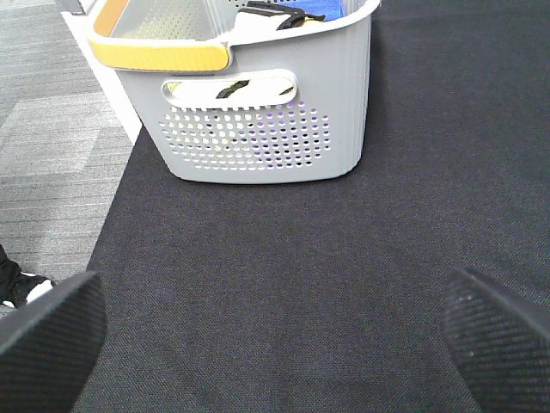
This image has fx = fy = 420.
Prompt: Which of the yellow handle at (158,52) and the spot at (134,278) is the camera farther from?
Response: the spot at (134,278)

Prompt: Say whether the spot at (48,390) is located less than 6 centimetres from the camera that shot this. (yes/no)
Response: no

Prompt: Order the spot at (426,57) and the spot at (58,149) by distance to the camera: which is closest?
Response: the spot at (426,57)

Prompt: What distance separates the spot at (27,187) from the camera? No need to be exact. Don't use digits.
Response: one hundred fifty-two centimetres

Prompt: Is the spot at (454,168) nearer the camera than the spot at (270,360) is? (yes/no)
Response: no

Prompt: Now find how far the spot at (270,360) is from the yellow handle at (158,52). No need to be exact. Don't use digits.
Response: twenty-seven centimetres

